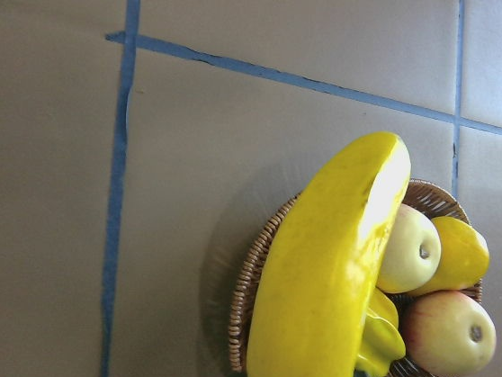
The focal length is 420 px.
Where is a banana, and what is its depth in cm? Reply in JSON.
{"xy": [318, 276], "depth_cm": 16.5}
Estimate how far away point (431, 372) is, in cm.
40.9
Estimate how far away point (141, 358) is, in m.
0.312
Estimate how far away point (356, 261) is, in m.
0.171
